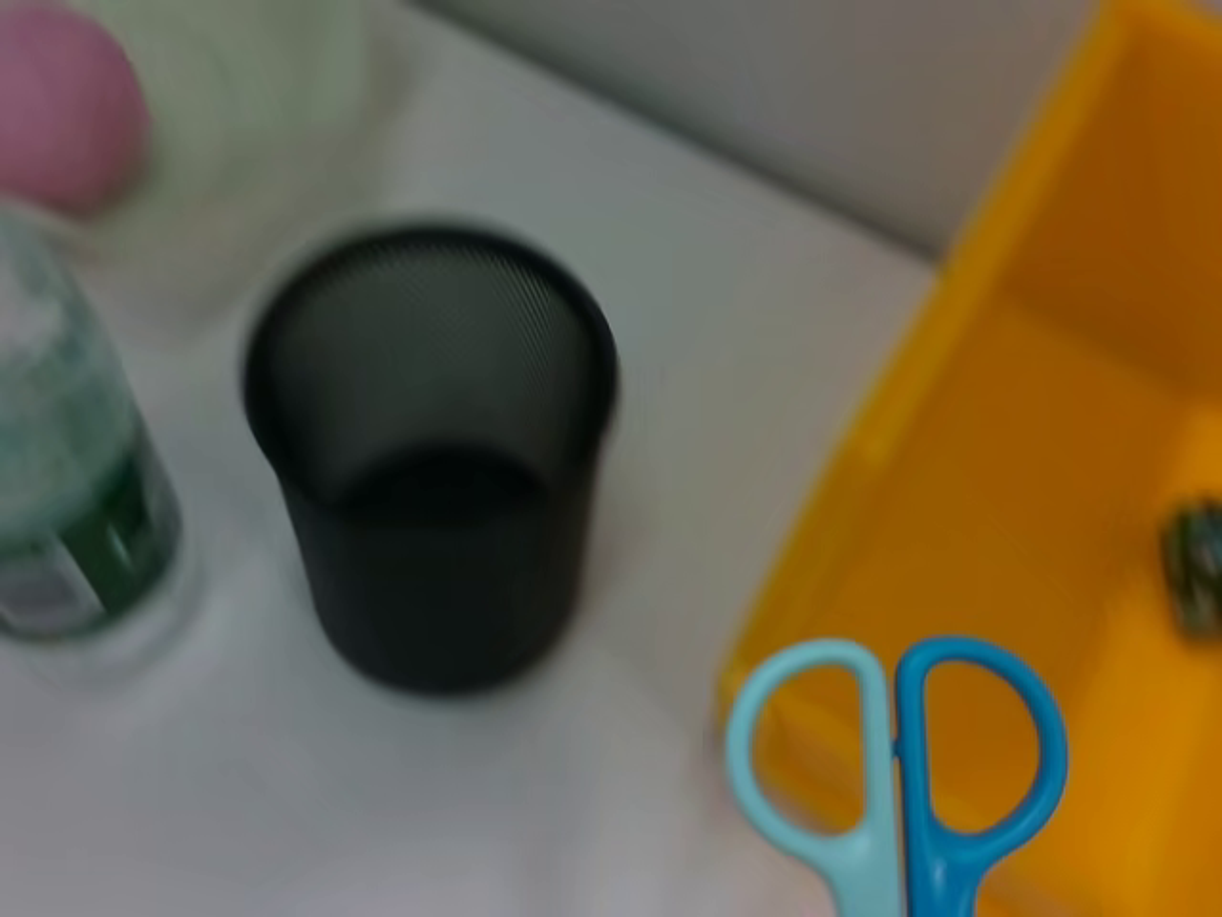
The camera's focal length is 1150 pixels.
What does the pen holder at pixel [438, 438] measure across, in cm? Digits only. 7.6
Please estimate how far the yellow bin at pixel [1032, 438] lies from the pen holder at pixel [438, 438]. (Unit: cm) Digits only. 20.6
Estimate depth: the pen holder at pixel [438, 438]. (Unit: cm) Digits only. 34.6
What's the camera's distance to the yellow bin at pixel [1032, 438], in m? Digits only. 0.404
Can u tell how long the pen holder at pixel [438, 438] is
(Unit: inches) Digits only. 4.8
